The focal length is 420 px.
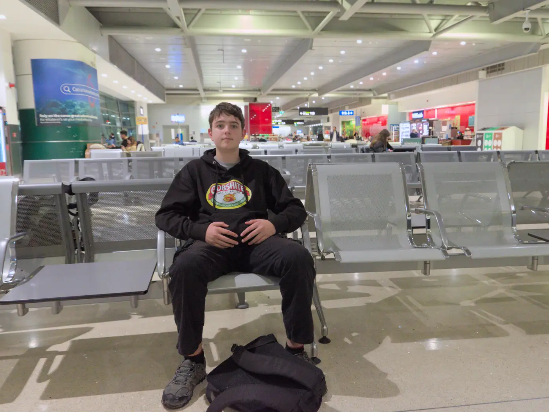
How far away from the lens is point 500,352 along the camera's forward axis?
2271 millimetres

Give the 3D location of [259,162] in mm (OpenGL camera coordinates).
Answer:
(-86, 252, -2456)

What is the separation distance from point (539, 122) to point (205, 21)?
477 inches

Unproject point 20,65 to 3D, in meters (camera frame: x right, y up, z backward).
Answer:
(-5.71, 3.18, -9.71)

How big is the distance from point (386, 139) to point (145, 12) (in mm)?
7184

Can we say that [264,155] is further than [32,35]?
No

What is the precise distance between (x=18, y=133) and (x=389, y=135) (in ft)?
26.8

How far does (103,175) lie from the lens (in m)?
5.80

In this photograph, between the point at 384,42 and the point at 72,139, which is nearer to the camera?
the point at 72,139

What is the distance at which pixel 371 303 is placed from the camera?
3.00 m

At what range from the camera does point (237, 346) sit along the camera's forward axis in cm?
200

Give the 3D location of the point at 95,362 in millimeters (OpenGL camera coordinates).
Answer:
(-959, -840, -2293)

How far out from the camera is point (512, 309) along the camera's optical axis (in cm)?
284

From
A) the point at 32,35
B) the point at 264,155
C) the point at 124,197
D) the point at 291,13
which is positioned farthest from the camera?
the point at 291,13

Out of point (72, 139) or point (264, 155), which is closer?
point (264, 155)

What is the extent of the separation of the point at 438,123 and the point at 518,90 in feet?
22.7

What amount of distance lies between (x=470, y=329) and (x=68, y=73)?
10.3 meters

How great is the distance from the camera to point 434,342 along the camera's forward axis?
241 centimetres

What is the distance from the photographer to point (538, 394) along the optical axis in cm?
189

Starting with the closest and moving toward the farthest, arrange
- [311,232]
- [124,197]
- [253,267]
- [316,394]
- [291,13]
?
[316,394] → [253,267] → [124,197] → [311,232] → [291,13]

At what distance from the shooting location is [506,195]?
2.93 m

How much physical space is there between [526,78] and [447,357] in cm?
1656

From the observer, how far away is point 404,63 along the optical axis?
16.5 metres
